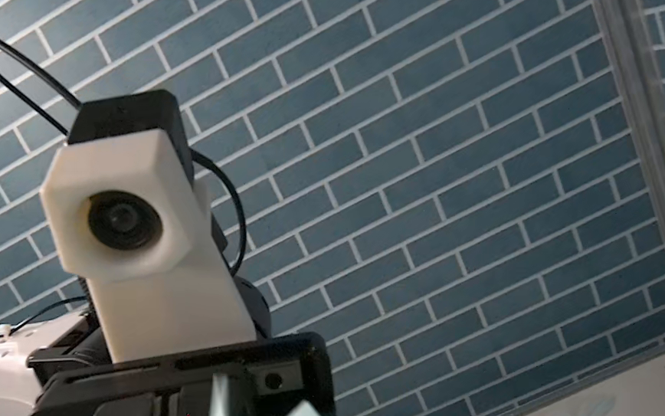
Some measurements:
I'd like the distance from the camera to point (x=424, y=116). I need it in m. Roughly 0.688 m from the viewpoint.
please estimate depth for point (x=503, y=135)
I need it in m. The depth is 0.707 m.
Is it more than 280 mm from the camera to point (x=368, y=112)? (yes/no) yes
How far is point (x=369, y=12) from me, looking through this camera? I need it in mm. Point (x=369, y=12) sits about 653 mm away.
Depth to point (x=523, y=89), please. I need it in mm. The depth is 699 mm.
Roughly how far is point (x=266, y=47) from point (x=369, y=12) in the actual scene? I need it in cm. Close to 13.0 cm.
